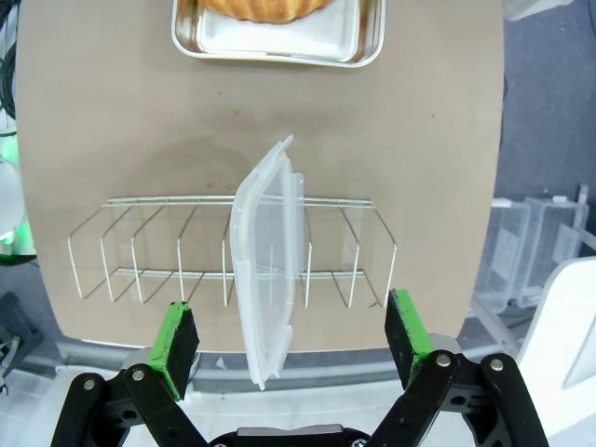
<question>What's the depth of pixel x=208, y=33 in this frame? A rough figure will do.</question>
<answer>0.30 m</answer>
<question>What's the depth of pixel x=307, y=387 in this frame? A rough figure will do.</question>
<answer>1.67 m</answer>
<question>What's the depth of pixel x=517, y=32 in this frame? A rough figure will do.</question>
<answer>1.05 m</answer>
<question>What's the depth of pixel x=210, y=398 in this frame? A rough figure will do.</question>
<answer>1.54 m</answer>
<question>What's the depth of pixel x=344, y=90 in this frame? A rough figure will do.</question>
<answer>0.33 m</answer>
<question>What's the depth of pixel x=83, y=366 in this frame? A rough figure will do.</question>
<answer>1.57 m</answer>
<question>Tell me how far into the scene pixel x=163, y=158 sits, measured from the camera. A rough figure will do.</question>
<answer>0.34 m</answer>
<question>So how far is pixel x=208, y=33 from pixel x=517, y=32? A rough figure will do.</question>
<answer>1.42 m</answer>
